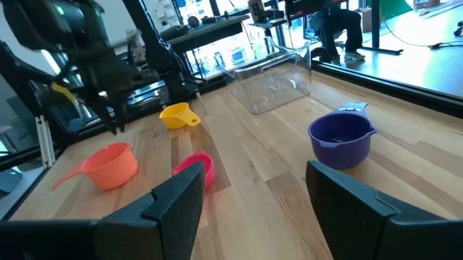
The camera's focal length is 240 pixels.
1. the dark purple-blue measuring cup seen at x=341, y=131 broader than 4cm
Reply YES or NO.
YES
